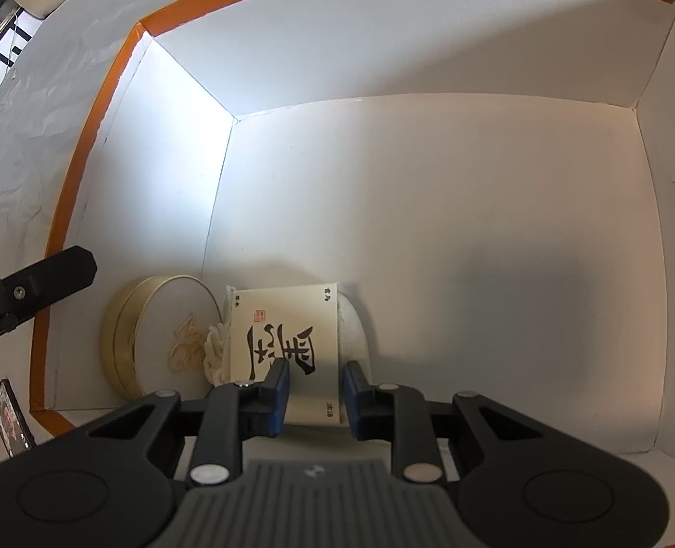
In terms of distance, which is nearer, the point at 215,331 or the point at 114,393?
the point at 114,393

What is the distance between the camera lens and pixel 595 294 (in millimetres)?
153

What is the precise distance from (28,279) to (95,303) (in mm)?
50

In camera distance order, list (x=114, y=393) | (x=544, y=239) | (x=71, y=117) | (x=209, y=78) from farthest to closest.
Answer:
(x=71, y=117) → (x=209, y=78) → (x=544, y=239) → (x=114, y=393)

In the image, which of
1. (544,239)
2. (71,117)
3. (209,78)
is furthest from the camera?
(71,117)

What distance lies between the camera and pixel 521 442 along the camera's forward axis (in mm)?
61

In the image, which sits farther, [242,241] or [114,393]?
[242,241]

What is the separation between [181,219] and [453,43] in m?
0.18

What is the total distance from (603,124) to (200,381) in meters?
0.28

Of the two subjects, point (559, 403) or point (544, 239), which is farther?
point (544, 239)

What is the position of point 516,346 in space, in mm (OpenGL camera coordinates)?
(88, -35, -160)

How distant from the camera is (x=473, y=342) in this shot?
167 millimetres

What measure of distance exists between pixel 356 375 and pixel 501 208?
122 millimetres

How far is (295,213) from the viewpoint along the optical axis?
21.0 centimetres

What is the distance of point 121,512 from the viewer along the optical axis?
0.131 ft

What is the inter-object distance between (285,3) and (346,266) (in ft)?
0.46

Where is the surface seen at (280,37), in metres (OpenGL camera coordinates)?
(-0.029, 0.127, -0.164)

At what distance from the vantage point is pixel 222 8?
14.0cm

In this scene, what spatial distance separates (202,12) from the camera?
0.14m

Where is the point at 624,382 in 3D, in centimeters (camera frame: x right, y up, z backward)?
(14.9, -5.4, -13.8)

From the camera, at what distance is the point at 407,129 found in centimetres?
20.1

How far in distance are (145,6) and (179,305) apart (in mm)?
515

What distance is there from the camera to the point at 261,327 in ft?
0.50
